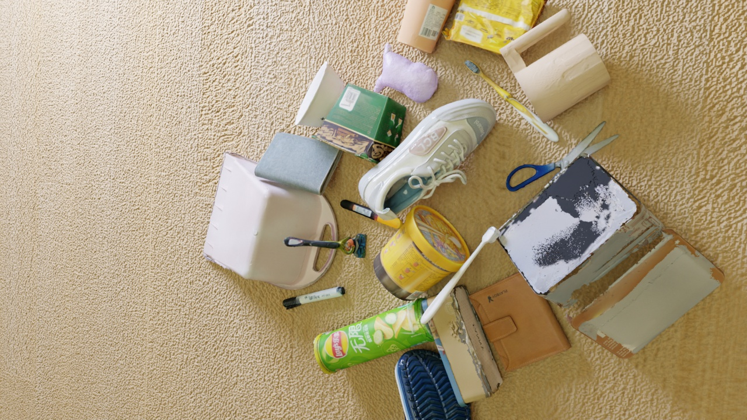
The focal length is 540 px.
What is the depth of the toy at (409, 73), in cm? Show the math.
Edges: (382, 68), (437, 82)
Physical span across the line of sight ≈ 9.4 cm
Apparent span = √((437 - 382)² + (82 - 68)²) = 57 px
Depth = focal length × physical span / apparent span = 540 × 9.4 / 57 = 89.1 cm
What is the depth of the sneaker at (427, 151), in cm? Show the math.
Edges: (375, 213), (491, 104)
Physical span across the line of sight ≈ 23.7 cm
Apparent span = √((491 - 375)² + (213 - 104)²) = 159 px
Depth = focal length × physical span / apparent span = 540 × 23.7 / 159 = 80.5 cm
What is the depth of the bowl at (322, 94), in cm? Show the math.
Edges: (330, 66), (296, 125)
Physical span across the line of sight ≈ 11.6 cm
Apparent span = √((330 - 296)² + (125 - 66)²) = 68 px
Depth = focal length × physical span / apparent span = 540 × 11.6 / 68 = 92.1 cm
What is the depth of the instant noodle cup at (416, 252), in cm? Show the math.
Edges: (448, 221), (391, 293)
Physical span across the line of sight ≈ 14.4 cm
Apparent span = √((448 - 391)² + (293 - 221)²) = 92 px
Depth = focal length × physical span / apparent span = 540 × 14.4 / 92 = 84.5 cm
